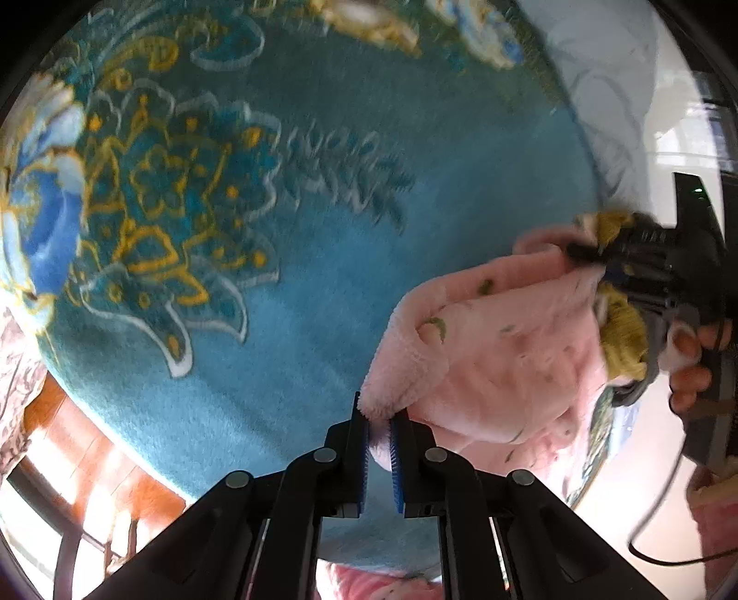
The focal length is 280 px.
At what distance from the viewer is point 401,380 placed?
0.332ft

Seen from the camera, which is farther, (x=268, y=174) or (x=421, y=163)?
(x=421, y=163)

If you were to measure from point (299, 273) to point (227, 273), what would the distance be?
0.136 ft

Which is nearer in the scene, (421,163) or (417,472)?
(417,472)

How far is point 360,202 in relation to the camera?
168mm

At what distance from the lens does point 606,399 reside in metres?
0.595

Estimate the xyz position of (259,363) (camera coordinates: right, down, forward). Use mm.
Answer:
(-66, 24, 156)

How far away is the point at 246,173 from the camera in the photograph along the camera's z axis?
0.131 meters

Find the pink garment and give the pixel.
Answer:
(502, 360)

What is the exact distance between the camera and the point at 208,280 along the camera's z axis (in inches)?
5.25

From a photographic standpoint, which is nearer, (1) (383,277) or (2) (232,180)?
(2) (232,180)

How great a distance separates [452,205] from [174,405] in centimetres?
24.0

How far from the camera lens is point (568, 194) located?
30.7cm

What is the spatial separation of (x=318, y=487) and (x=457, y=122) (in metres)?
0.270

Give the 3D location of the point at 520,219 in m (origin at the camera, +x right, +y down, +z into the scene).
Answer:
(0.155, -0.108, 0.253)

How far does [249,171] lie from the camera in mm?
131

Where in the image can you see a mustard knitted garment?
[622,332]

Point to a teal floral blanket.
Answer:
[285,295]

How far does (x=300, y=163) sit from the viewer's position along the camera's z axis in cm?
14.5

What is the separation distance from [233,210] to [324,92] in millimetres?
101
